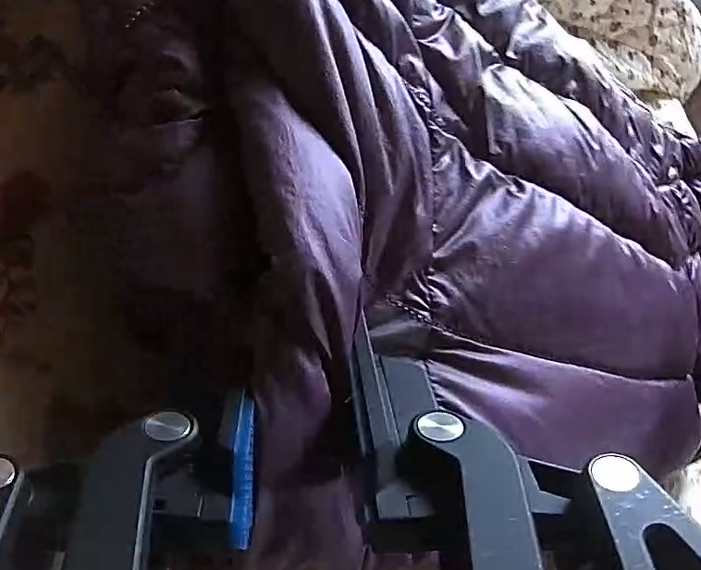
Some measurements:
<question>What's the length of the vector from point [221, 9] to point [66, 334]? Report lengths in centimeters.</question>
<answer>8.8 cm.</answer>
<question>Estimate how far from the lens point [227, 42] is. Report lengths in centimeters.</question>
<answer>11.9 cm.</answer>
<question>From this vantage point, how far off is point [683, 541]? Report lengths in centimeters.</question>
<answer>6.1 cm.</answer>
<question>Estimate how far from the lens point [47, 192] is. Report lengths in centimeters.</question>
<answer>13.7 cm.</answer>
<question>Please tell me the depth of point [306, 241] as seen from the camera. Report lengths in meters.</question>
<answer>0.103 m.</answer>
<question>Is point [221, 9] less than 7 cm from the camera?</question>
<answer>No.</answer>
